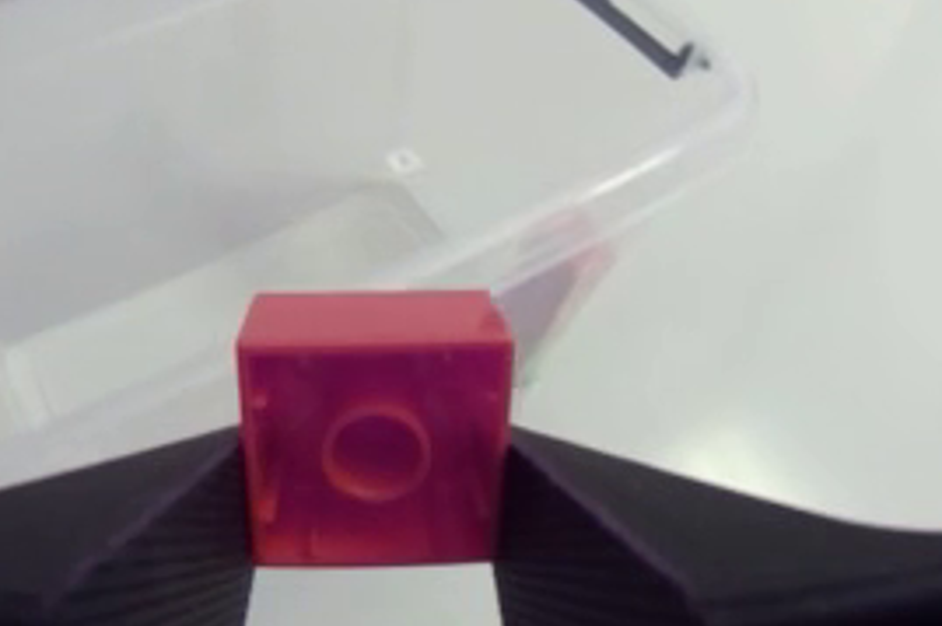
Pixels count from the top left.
the red duplo brick width across	3 cm
range to the open container	25 cm
the red duplo brick observed depth	9 cm
